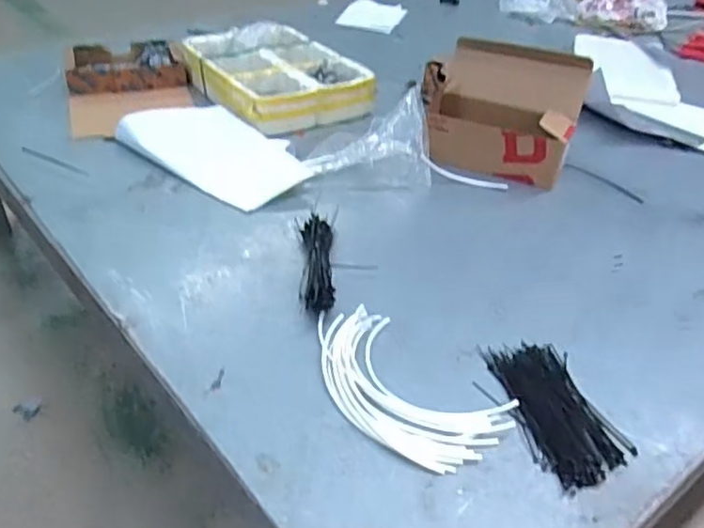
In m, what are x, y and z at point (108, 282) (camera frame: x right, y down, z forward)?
(-0.288, 0.022, 0.726)

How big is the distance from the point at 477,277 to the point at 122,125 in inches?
23.52

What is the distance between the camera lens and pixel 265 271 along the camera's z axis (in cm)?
77.6

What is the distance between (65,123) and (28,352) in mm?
482

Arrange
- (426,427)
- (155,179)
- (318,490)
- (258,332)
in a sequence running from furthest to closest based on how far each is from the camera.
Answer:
(155,179)
(258,332)
(426,427)
(318,490)

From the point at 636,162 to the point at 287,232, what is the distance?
0.597 meters

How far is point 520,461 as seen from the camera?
57.0 centimetres

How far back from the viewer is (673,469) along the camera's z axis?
22.59 inches

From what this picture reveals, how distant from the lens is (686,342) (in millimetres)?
718

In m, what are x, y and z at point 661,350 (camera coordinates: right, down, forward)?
(0.336, 0.095, 0.702)

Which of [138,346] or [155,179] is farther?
[155,179]

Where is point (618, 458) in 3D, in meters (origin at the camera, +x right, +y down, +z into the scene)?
(0.240, 0.175, 0.579)

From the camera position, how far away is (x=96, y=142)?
1.004 metres

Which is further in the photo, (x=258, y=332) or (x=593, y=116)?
(x=593, y=116)

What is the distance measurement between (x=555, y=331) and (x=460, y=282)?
132 millimetres

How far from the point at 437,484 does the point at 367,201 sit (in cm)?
49.5

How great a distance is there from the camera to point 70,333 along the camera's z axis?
1236 millimetres

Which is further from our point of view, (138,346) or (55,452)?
(55,452)

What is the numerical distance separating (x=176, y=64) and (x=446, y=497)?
3.136ft

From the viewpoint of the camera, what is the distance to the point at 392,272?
2.610 feet

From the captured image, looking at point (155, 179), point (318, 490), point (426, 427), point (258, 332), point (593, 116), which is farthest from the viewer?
point (593, 116)

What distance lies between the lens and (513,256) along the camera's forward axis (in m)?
0.838

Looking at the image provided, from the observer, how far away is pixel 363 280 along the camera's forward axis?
770 mm
